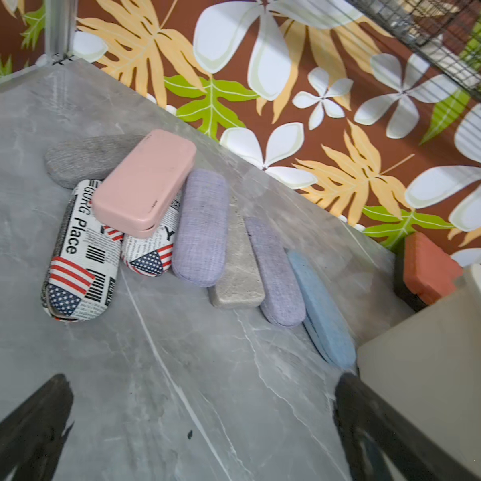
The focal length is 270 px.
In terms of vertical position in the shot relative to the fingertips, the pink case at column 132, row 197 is further up.
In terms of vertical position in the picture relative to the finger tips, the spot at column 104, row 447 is further down.
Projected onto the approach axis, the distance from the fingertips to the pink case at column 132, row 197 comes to 0.208m.
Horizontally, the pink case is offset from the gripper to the left.
